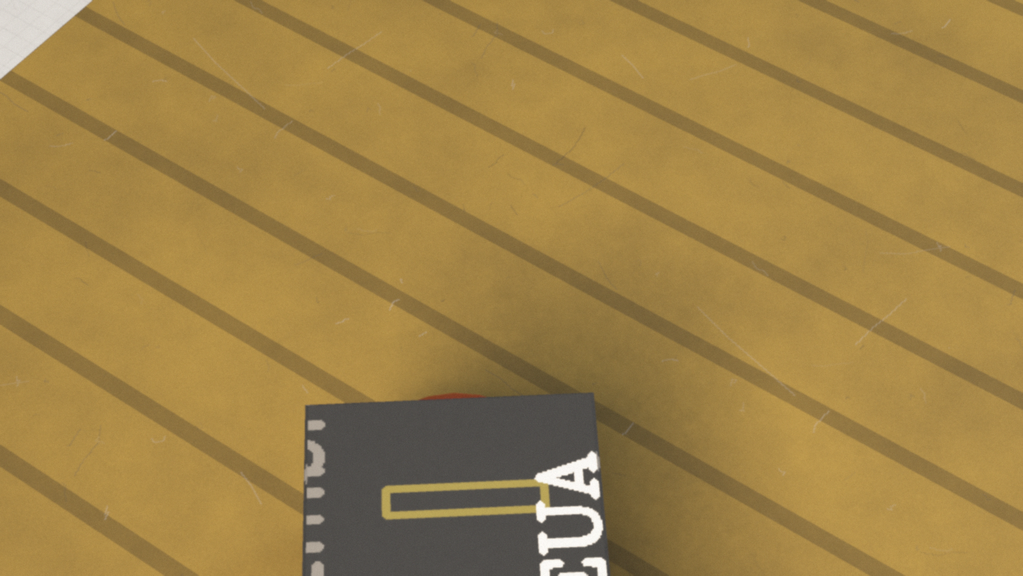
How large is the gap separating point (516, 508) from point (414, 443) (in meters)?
0.028

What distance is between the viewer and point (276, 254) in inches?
26.43

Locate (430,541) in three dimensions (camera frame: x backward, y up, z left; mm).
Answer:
(-414, -54, 17)

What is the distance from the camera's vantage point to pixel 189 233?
677mm

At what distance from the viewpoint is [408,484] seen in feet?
1.387

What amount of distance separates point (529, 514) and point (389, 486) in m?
0.031

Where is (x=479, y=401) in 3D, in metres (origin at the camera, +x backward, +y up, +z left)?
(-0.436, -0.025, 0.007)

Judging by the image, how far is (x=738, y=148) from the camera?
0.700 m

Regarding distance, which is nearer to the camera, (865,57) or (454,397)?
(454,397)

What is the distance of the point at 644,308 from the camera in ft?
2.154

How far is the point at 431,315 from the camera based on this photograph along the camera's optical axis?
0.655 metres

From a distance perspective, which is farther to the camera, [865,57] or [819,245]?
[865,57]

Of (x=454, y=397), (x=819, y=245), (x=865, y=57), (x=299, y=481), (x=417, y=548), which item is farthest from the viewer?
(x=865, y=57)

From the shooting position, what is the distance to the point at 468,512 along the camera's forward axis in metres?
0.418

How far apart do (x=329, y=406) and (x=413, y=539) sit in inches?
1.56

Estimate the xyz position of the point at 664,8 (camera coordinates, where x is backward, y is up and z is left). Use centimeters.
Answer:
(-74.3, 10.7, -5.8)

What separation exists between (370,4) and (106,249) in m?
0.147

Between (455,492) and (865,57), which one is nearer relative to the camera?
(455,492)

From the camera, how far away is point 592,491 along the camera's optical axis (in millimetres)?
421

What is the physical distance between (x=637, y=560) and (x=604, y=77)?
20.4 cm

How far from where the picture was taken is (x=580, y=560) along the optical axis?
1.349 ft

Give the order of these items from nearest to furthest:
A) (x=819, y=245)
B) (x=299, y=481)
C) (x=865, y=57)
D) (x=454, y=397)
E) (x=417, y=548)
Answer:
(x=417, y=548) < (x=454, y=397) < (x=299, y=481) < (x=819, y=245) < (x=865, y=57)
